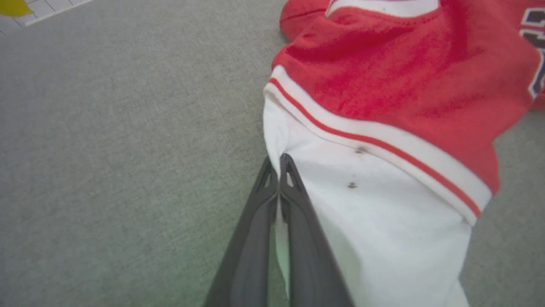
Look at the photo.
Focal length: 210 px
Where along the depth axis is point (143,146), counting from the camera, in mm?
~119 millimetres

Please report the distance between the lens and point (55,53). Use mm.
~154 millimetres

distance from point (55,53) to point (143,146), in mm?
~126 millimetres

If I'm looking through this camera, how far away is point (179,145), in mm?
~117 millimetres

Compare point (75,25) with point (79,111): which one is closer to the camera?
Point (79,111)

Please determine how far apart point (79,111) and point (75,25) are. Use mm.
~101 millimetres

